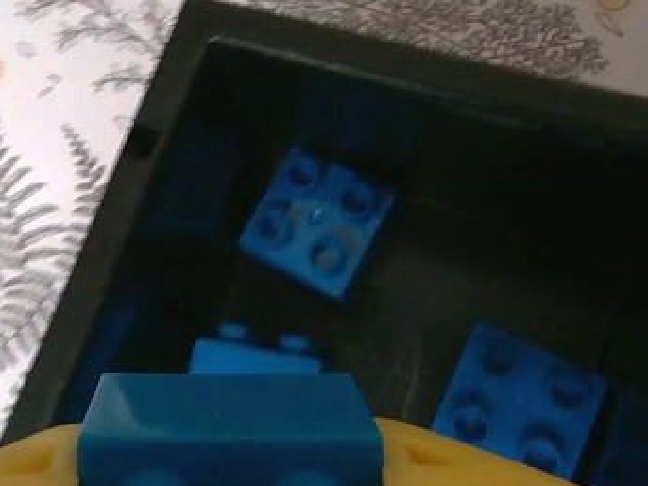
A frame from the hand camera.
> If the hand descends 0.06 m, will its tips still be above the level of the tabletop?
Yep
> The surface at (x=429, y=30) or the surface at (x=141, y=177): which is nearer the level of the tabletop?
The surface at (x=429, y=30) is lower.
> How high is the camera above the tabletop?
It's 0.213 m up.
